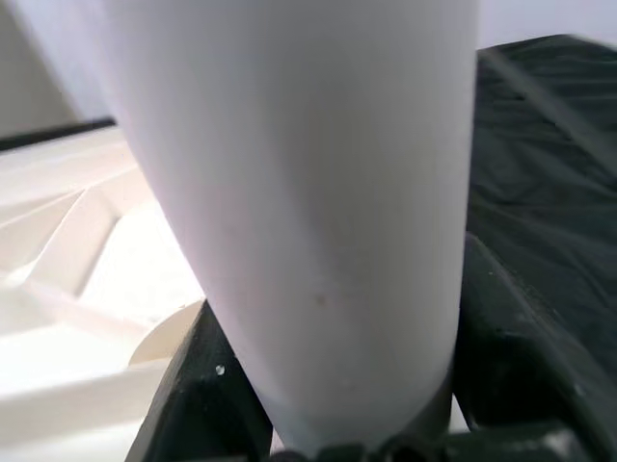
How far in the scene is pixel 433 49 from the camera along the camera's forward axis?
0.154 ft

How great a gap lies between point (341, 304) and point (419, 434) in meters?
0.025

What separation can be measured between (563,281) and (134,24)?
0.751ft

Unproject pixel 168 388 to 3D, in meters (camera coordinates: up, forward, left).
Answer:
(-0.025, 0.059, 0.022)

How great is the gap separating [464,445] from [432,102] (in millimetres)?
47

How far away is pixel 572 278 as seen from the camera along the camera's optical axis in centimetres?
20.7

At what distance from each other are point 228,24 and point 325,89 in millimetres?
12

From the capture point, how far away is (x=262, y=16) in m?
0.040

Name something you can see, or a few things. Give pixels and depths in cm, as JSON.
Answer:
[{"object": "leg", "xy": [309, 192], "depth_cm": 5.1}]

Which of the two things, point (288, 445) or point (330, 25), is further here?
point (288, 445)

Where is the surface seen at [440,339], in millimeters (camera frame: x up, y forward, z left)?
(-17, 57, -19)

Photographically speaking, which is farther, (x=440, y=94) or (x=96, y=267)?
(x=96, y=267)

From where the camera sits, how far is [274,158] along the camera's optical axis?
0.048m

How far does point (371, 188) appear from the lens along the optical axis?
2.03 inches

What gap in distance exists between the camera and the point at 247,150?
0.159 feet

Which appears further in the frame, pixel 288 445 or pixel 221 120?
pixel 288 445

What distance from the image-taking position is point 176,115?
1.90 inches

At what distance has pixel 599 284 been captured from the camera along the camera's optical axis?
20.3cm
